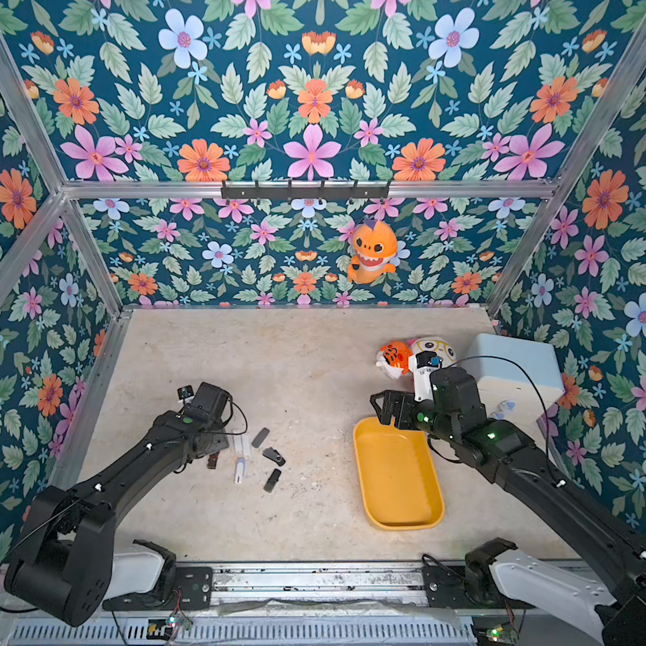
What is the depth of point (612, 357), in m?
0.829
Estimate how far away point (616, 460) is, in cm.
82.1
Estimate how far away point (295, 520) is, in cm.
83.7
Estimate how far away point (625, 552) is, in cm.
42.6
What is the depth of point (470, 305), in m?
1.235
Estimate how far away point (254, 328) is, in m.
1.187
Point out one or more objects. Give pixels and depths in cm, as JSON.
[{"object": "orange dinosaur plush toy", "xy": [374, 247], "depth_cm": 98.1}]
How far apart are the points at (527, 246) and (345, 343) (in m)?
0.549
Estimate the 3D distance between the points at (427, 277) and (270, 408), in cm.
62.1
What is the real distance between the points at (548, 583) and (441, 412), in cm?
26.4
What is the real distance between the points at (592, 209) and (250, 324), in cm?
88.3
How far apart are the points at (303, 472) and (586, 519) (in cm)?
54.6
